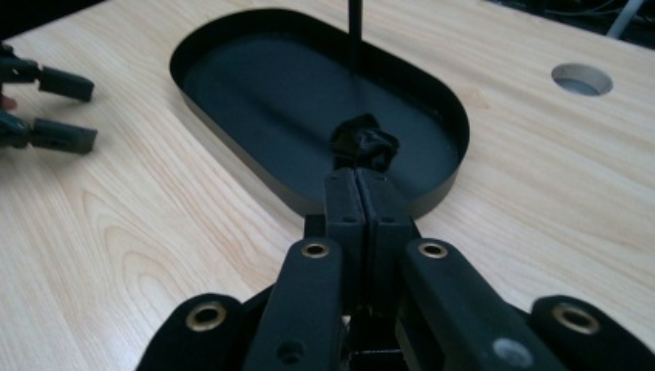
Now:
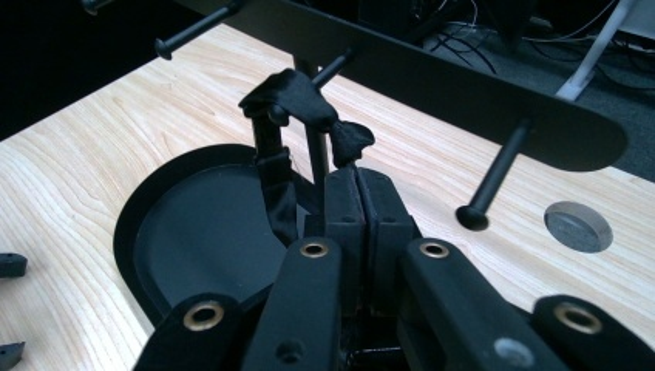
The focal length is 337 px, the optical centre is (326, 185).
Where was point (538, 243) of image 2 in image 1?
[544, 89]
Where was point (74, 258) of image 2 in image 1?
[131, 92]
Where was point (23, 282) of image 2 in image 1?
[90, 106]
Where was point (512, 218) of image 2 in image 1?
[521, 73]
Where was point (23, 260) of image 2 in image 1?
[91, 85]
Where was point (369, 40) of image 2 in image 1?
out of view
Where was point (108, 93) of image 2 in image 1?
out of view
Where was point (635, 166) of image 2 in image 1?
hidden
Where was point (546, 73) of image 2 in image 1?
hidden
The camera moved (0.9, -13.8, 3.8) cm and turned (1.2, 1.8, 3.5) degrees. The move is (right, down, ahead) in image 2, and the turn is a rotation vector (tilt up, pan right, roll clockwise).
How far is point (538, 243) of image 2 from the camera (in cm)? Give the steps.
Match in image 1: (544, 89)
Lens distortion: small
Corrected for the turn = (544, 89) rotated by (-1.2, -1.8, -3.5) degrees = (522, 86)
Parallax in y = 86 - 243 = -157 px
Pixels from centre = 86 - 185 = -99 px
Depth = (focal length · move down - pixels from centre · move ahead) / parallax = (337 · (-13.8) - (-99) · 3.8) / (-157) = (-4650.6 - (-376.2)) / (-157) = -4274.4 / (-157) = 27.2 cm
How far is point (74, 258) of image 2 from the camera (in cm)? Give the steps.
Match in image 1: (131, 92)
Lens distortion: small
Corrected for the turn = (131, 92) rotated by (-1.2, -1.8, -3.5) degrees = (112, 110)
Parallax in y = 110 - 258 = -148 px
Pixels from centre = 110 - 185 = -75 px
Depth = (focal length · move down - pixels from centre · move ahead) / parallax = (337 · (-13.8) - (-75) · 3.8) / (-148) = (-4650.6 - (-285)) / (-148) = -4365.6 / (-148) = 29.5 cm
